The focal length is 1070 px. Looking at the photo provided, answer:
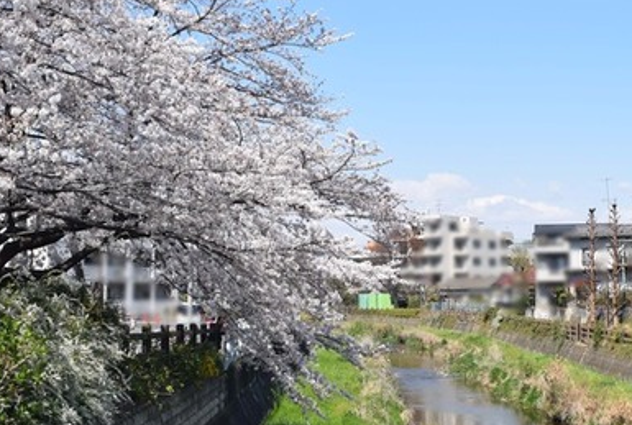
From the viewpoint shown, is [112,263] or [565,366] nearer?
[112,263]

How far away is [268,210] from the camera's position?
12.9 metres

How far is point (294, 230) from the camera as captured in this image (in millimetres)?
14965

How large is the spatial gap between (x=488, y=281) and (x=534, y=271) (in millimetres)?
25740

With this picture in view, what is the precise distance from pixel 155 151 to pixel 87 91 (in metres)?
0.90

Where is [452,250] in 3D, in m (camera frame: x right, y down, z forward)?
(5.58, 1.55, 43.78)

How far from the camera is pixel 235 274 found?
43.2 feet

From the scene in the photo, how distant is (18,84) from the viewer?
994 cm

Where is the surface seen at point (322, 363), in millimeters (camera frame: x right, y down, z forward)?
(248, 5721, 40447)

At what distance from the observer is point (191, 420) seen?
1675 cm

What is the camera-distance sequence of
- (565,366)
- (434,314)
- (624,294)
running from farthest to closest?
(434,314)
(624,294)
(565,366)

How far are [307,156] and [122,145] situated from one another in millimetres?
6148

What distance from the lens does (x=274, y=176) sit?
12117 mm

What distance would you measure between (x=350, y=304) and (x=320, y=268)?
19.1 feet

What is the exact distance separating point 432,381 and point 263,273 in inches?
1368

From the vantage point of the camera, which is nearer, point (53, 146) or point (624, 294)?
point (53, 146)

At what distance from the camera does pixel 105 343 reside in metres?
11.4

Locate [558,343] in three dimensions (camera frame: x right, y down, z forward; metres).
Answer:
(10.93, 5.91, 47.94)

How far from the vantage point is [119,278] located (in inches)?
584

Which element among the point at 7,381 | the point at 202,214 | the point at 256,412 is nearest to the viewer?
the point at 7,381

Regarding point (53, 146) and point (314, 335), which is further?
point (314, 335)

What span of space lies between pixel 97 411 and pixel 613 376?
30805 mm

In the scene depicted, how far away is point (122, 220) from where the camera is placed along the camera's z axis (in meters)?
11.9
